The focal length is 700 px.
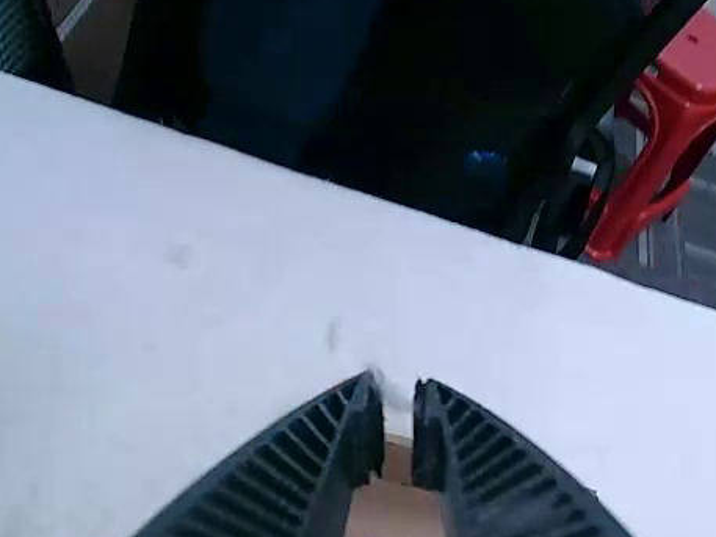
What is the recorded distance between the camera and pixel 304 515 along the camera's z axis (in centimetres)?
9.6

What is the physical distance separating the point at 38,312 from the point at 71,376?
46 mm

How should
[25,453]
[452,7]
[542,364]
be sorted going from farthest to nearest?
[452,7] → [542,364] → [25,453]

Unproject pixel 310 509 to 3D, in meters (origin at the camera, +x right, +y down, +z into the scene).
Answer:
(-0.006, 0.033, 0.097)

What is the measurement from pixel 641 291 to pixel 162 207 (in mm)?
346

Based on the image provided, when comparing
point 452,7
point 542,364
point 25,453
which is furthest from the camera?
point 452,7

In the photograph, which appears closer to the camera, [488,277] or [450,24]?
[488,277]

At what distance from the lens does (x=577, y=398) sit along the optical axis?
453 mm

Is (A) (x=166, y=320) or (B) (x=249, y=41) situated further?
(B) (x=249, y=41)

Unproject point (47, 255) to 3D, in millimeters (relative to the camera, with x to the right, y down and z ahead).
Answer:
(-184, -7, 445)

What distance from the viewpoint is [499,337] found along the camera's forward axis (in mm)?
468

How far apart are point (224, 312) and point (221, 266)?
0.033 metres

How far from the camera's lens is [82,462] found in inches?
15.03

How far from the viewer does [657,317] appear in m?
0.503

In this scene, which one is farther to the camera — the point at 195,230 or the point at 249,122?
the point at 249,122

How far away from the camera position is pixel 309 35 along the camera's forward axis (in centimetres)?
49.8

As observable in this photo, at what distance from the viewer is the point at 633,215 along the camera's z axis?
1.366m

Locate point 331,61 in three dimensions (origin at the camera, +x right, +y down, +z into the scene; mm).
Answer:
(-19, -149, 517)

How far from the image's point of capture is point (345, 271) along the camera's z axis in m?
0.474

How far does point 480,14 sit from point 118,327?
0.367 meters

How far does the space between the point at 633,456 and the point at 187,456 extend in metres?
0.272

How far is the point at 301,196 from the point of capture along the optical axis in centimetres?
50.2

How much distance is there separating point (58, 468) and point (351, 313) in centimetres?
18.3
